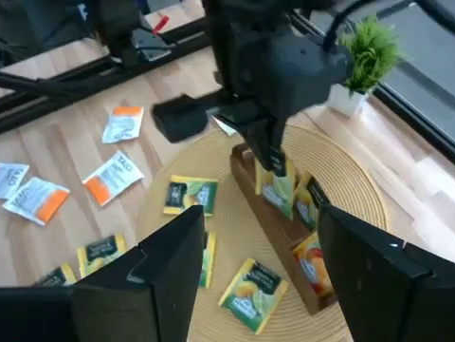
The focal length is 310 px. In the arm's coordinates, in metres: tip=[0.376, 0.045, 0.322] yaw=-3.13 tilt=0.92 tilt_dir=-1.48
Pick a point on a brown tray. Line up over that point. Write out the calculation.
Brown tray: pixel (268, 214)
Where the gripper would land: (272, 321)
Gap right in the picture ≈ 0.001 m
Gap up in the picture ≈ 0.129 m
Picture right, in the arm's axes = (cos(yaw), sin(yaw)) = (cos(-3.13), sin(-3.13)) = (-1.000, -0.012)
Picture up, in the arm's axes = (-sin(yaw), cos(yaw)) = (0.012, -1.000)
Move = gap right × picture right + gap up × picture up = 0.001 × (-1.000, -0.012) + 0.129 × (0.012, -1.000) = (0.001, -0.129) m
Goal = tip + move = (0.376, 0.045) + (0.001, -0.129) = (0.377, -0.084) m
Length of the move = √(0.001² + (-0.129)²) = 0.129 m
Already lined up (within 0.02 m)? 0.129 ≥ 0.02, so no
